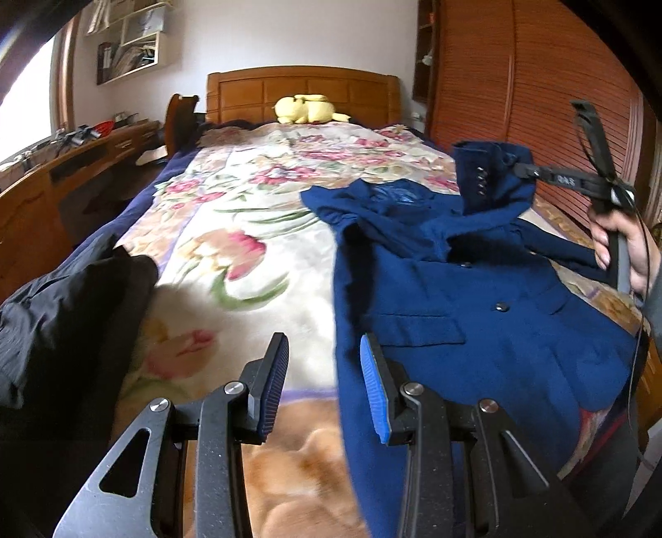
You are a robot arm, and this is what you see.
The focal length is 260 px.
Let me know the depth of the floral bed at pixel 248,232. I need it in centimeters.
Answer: 42 cm from the camera.
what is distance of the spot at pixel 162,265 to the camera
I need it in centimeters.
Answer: The camera is 35 cm from the spot at pixel 162,265.
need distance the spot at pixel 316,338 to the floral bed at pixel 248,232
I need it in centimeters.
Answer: I'd say 25 cm.
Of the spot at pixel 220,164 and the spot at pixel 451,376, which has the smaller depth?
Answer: The spot at pixel 451,376 is the nearer one.
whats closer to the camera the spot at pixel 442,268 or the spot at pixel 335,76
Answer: Pretty sure it's the spot at pixel 442,268.
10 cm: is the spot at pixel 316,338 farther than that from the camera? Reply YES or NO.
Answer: YES.
